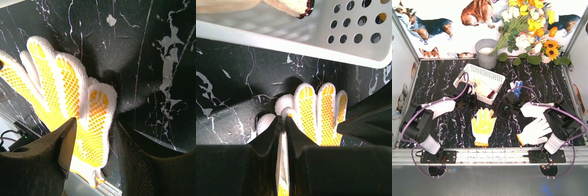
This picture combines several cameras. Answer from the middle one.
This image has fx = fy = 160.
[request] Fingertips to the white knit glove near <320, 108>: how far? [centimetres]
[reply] 6.8 cm
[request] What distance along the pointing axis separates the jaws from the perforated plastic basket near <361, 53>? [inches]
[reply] 1.5 in
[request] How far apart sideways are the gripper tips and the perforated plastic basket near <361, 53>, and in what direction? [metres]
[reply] 0.067 m right
